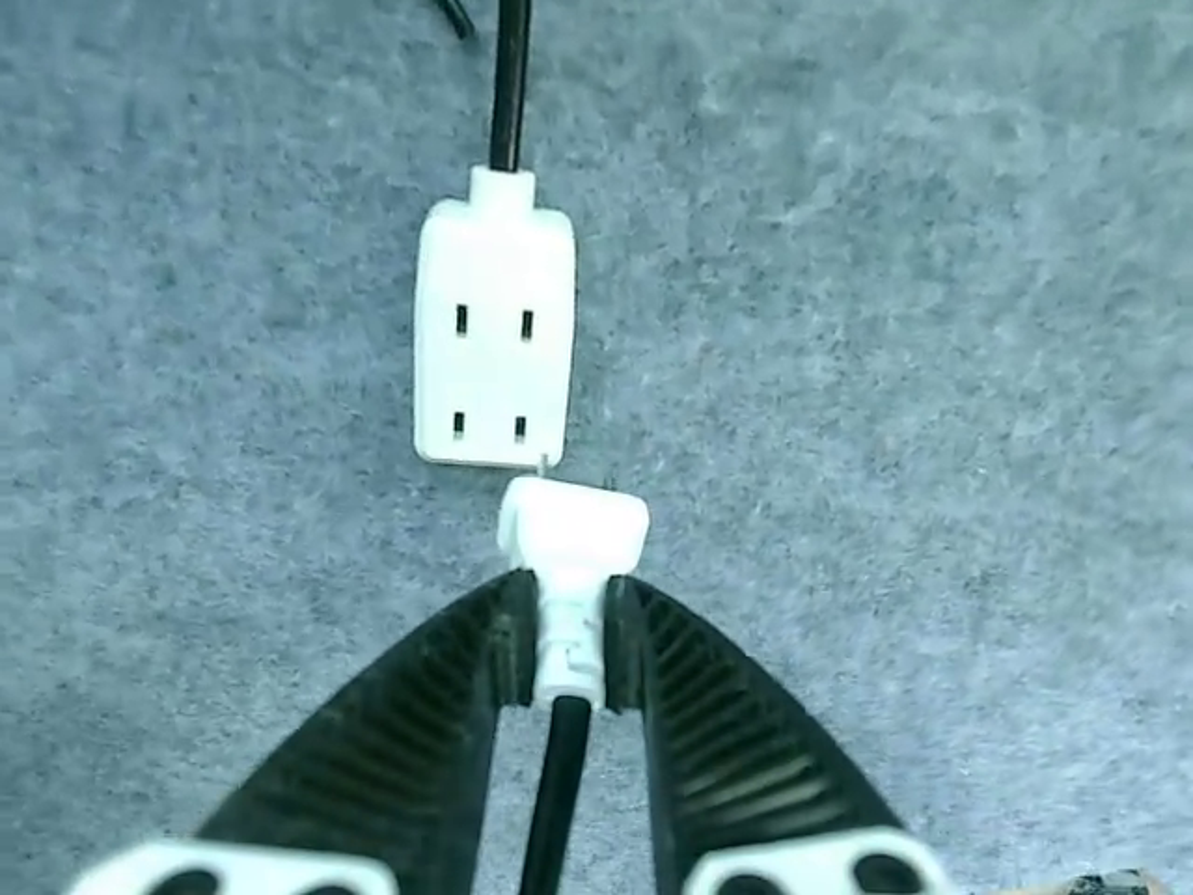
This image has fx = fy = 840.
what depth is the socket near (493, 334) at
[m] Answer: It's about 0.158 metres away.
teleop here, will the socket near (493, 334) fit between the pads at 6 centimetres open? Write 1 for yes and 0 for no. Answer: 1
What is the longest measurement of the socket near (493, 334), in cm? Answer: I make the socket near (493, 334) about 5.6 centimetres.
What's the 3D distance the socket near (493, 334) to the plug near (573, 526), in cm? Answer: Estimated: 4.3 centimetres.
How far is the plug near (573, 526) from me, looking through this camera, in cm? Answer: 13.9 centimetres, roughly.
